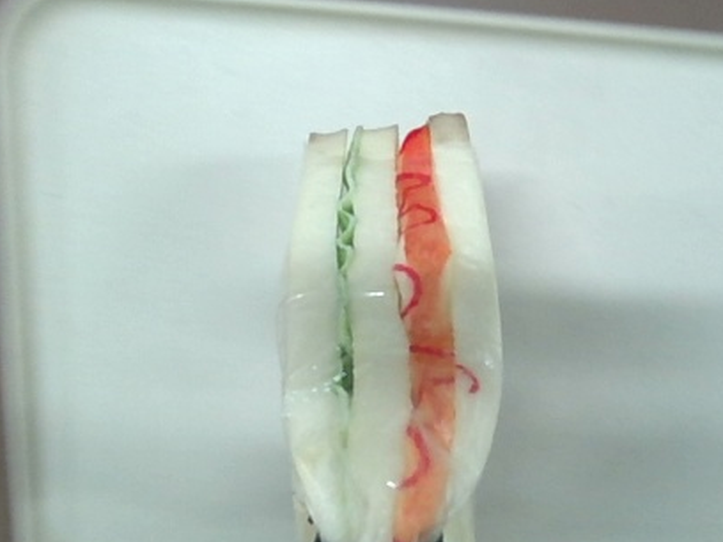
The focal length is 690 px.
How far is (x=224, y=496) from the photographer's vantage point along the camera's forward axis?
1.018 feet

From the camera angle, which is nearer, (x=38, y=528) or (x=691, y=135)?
(x=691, y=135)

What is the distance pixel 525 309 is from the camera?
0.933 ft

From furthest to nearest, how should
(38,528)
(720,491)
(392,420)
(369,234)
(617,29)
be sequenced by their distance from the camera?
(38,528) > (720,491) > (617,29) > (369,234) > (392,420)

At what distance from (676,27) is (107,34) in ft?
0.72

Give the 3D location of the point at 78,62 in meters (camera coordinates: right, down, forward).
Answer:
(-0.108, -0.080, 0.285)

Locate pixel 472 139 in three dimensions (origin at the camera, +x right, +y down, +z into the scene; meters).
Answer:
(0.045, -0.053, 0.276)

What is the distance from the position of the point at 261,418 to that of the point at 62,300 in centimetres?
9.6

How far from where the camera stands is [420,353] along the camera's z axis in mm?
143

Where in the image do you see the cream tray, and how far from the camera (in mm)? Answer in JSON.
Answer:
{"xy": [718, 326], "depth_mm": 278}

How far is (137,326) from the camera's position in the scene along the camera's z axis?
301mm

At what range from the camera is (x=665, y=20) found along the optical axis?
0.861ft

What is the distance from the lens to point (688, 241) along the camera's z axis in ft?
0.90

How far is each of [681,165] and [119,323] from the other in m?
0.24

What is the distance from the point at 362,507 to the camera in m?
0.13

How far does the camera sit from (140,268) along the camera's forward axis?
0.30m

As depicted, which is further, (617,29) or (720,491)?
(720,491)

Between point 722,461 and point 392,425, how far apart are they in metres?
0.22
